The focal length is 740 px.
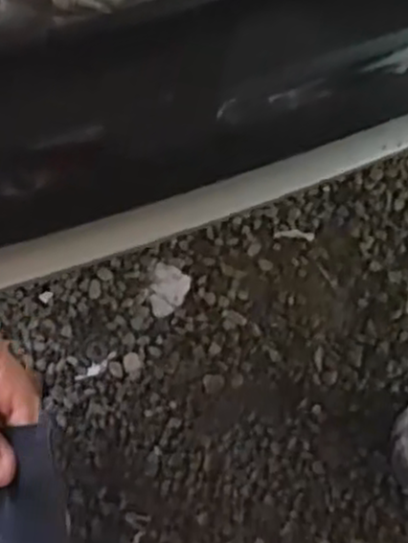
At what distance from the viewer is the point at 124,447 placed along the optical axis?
1269 millimetres

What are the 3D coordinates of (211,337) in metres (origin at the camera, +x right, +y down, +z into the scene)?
(0.010, 0.122, 1.367)

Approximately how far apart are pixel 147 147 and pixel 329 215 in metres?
0.925

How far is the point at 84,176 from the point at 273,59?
0.182m

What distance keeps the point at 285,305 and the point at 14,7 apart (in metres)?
0.958

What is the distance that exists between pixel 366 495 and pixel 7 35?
100.3 cm

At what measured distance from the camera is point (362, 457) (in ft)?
4.233

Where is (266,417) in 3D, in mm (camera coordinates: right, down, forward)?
(108, 257, 1322)

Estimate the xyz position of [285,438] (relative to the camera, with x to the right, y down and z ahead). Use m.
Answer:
(0.139, 0.290, 1.304)

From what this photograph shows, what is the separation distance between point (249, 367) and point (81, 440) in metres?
0.328

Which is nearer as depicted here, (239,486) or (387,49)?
(387,49)

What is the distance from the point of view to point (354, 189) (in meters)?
1.508

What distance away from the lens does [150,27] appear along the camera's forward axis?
1.928 ft

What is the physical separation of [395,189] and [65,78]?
3.504ft

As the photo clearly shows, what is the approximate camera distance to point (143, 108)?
58.8cm

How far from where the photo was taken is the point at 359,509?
1271 millimetres

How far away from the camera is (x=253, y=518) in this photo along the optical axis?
124.5cm

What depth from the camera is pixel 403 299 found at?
56.85 inches

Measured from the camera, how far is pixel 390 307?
143.2 cm
